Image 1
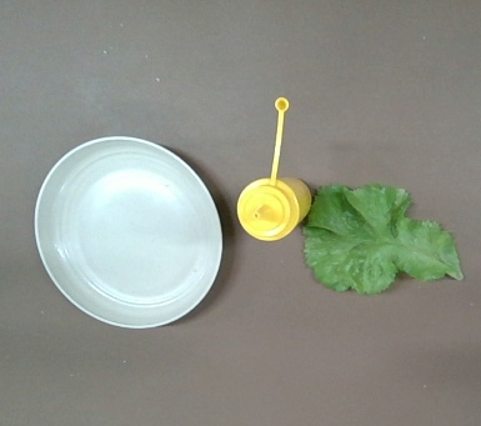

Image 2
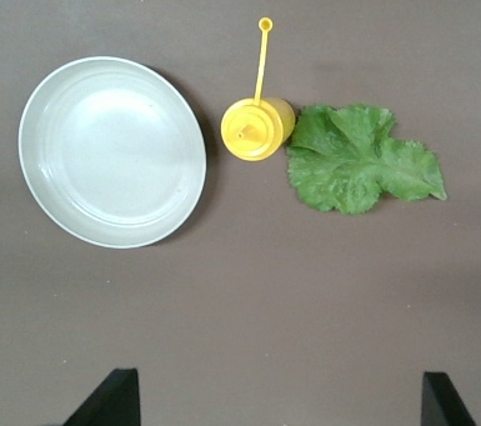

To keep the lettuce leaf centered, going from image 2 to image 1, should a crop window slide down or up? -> down
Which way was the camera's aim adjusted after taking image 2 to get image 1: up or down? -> up
